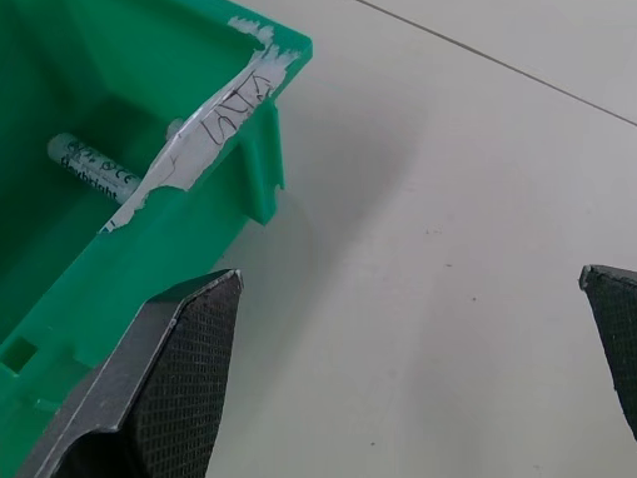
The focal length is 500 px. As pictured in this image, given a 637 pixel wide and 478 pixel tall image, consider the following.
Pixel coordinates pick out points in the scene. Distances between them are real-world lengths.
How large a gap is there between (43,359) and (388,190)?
0.15 metres

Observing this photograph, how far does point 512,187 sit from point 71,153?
0.19 m

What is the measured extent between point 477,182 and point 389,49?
0.09 m

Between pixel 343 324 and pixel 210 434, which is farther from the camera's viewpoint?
pixel 343 324

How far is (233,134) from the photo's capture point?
0.15 metres

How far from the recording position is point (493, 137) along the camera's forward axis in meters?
0.23

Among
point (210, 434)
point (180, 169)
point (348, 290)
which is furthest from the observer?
point (348, 290)

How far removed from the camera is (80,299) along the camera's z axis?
128mm

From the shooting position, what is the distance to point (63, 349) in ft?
0.41

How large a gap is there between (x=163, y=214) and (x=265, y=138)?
2.31 inches

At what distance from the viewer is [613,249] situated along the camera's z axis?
7.94 inches

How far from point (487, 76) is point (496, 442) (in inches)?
6.89

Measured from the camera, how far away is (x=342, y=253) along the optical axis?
0.668 ft

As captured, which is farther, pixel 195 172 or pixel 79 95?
pixel 79 95

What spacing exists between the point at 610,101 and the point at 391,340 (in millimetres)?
169

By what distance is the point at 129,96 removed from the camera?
236mm

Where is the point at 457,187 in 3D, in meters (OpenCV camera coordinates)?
(0.062, -0.023, 0.218)

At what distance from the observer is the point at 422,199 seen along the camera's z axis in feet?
0.71

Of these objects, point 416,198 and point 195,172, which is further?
point 416,198

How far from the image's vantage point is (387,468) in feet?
0.55

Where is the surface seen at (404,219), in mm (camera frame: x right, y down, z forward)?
(37, -8, 211)

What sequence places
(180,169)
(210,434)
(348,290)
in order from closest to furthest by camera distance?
(210,434) → (180,169) → (348,290)

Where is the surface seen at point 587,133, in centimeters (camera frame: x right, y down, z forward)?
(12.9, -5.1, 23.2)
